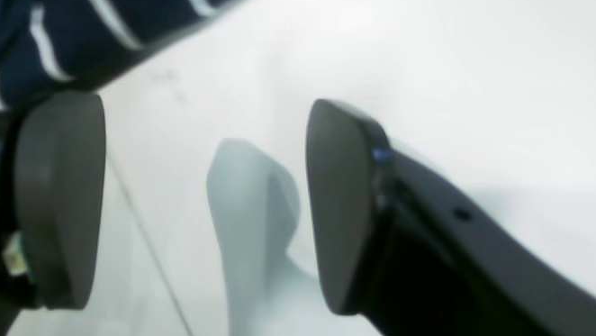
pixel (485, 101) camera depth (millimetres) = 149
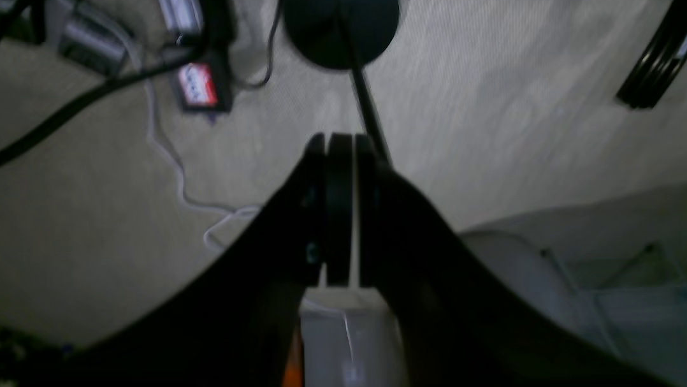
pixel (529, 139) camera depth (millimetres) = 319
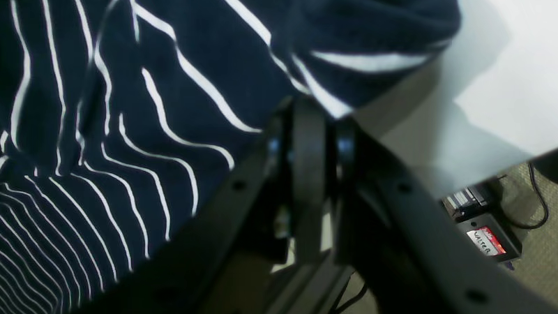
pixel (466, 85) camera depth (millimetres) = 108
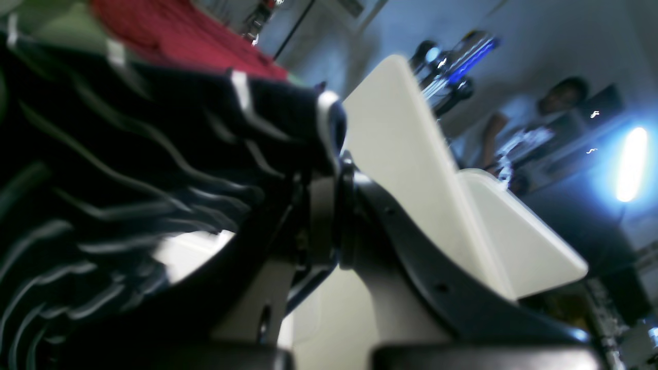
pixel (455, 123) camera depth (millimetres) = 3623
